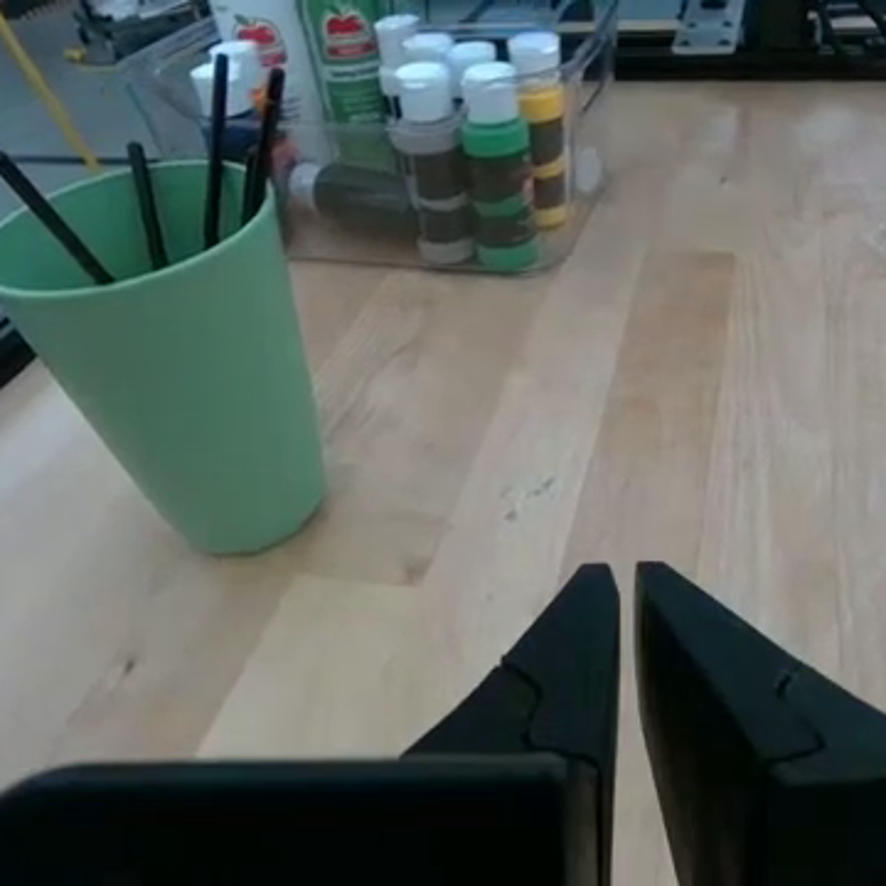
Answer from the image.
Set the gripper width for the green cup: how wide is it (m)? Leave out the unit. 0.073
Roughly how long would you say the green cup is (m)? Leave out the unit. 0.123
